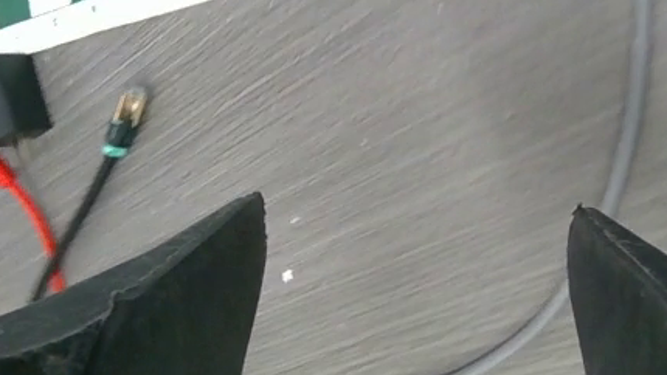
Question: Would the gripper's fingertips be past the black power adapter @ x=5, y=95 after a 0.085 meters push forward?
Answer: no

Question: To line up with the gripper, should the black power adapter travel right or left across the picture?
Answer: right

